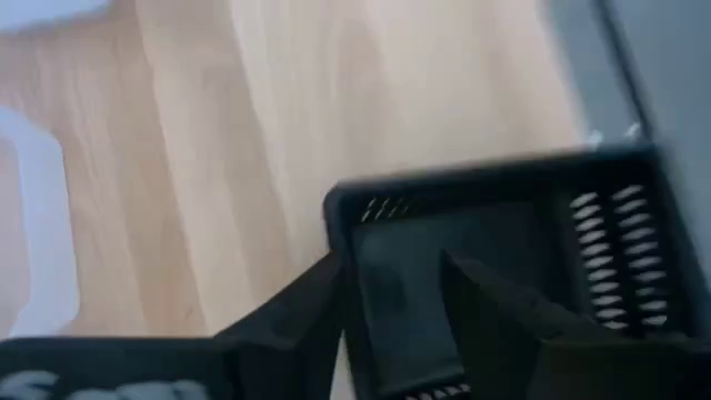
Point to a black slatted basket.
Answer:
(511, 267)

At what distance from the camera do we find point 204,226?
0.34 metres

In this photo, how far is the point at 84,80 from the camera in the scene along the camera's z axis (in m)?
0.34

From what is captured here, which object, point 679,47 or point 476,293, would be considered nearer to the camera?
point 476,293

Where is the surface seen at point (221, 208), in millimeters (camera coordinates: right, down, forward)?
(-128, 6, 339)

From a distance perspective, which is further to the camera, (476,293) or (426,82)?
(426,82)

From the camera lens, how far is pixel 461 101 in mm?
386

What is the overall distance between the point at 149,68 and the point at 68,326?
0.25m

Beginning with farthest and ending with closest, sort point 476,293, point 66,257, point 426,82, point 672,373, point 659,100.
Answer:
point 659,100 → point 426,82 → point 66,257 → point 476,293 → point 672,373

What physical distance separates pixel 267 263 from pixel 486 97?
288 millimetres

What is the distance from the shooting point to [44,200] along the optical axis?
32.0 cm

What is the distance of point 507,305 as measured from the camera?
6.9cm

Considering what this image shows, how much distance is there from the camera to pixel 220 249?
0.33m

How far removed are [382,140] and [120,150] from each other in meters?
0.25

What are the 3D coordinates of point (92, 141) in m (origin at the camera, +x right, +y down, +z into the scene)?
(-0.247, -0.057, 0.333)

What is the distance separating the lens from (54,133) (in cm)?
32.9

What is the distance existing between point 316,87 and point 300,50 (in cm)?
4.3

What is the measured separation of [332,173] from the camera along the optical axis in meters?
0.36
